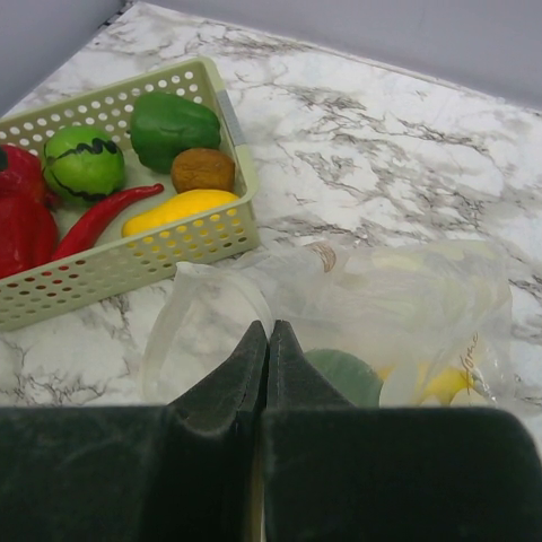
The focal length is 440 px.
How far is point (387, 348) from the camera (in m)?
0.33
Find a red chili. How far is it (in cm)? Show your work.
Position in the image: (88, 228)
Endpoints: (52, 258), (142, 186)
Size in the image = √((142 − 52)² + (258 − 186)²) = 115 px
Actual size ≈ 11.8 cm
Depth = focal length × actual size / size in the image = 440 × 11.8 / 115 = 45.1 cm
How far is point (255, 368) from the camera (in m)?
0.10
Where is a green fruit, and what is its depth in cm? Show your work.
Position in the image: (82, 164)
Endpoints: (83, 127), (83, 204)
Size in the image = 204 − 127 = 77 px
Actual size ≈ 7.7 cm
Depth = focal length × actual size / size in the image = 440 × 7.7 / 77 = 44.0 cm
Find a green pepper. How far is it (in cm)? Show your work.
Position in the image: (171, 124)
Endpoints: (132, 146), (206, 108)
Size in the image = √((206 − 132)² + (146 − 108)²) = 83 px
Actual size ≈ 8.6 cm
Depth = focal length × actual size / size in the image = 440 × 8.6 / 83 = 45.6 cm
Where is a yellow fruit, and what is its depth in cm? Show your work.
Position in the image: (193, 202)
Endpoints: (124, 225), (225, 191)
Size in the image = √((225 − 124)² + (225 − 191)²) = 107 px
Actual size ≈ 9.9 cm
Depth = focal length × actual size / size in the image = 440 × 9.9 / 107 = 40.7 cm
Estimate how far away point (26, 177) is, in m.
0.44
